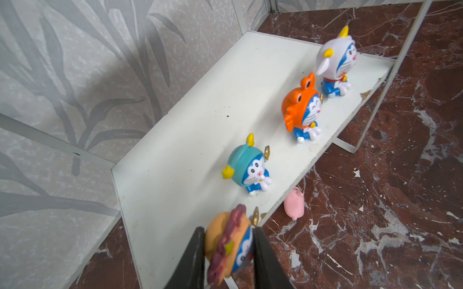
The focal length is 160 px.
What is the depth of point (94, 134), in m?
0.35
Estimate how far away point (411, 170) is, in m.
0.23
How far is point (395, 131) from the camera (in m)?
0.26
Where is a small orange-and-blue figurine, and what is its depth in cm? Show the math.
Pixel: (301, 104)
Edge pixels: (283, 115), (321, 103)
Size in pixels = √((321 − 283)² + (115 − 103)²) = 40 px
Actual size ≈ 2.9 cm
Distance from the camera = focal length × actual size ÷ size in pixels = 160 × 2.9 ÷ 40 = 11.6 cm
